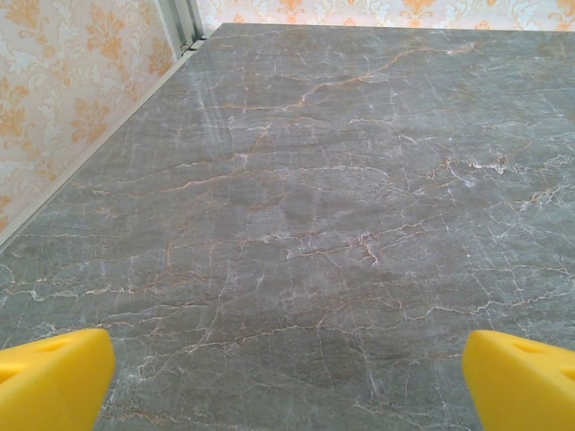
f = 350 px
Can you tell how far the surface at (367, 280) is from the camera? Answer in a sentence.
The camera sees the surface at (367, 280) at a depth of 18.6 cm.
What distance separates the surface at (98, 89) from the camera? Answer in a sentence.
Relative to the camera, the surface at (98, 89) sits at a depth of 36.8 cm.
Of the surface at (254, 290) and the surface at (220, 400), which is a longer way from the camera? Answer in a sentence.
Between the surface at (254, 290) and the surface at (220, 400), the one lying at greater depth is the surface at (254, 290).
